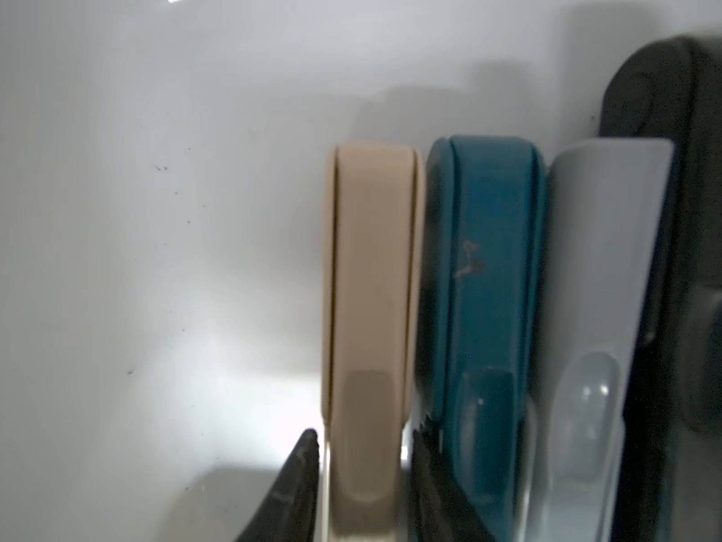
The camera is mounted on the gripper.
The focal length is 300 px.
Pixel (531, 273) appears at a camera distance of 76 millimeters.
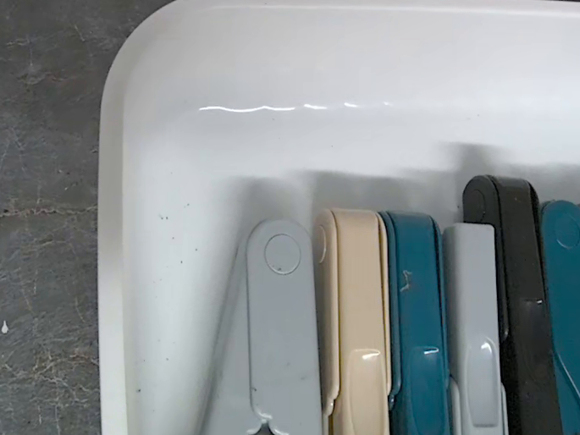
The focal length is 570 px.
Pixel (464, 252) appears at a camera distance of 258 millimeters.
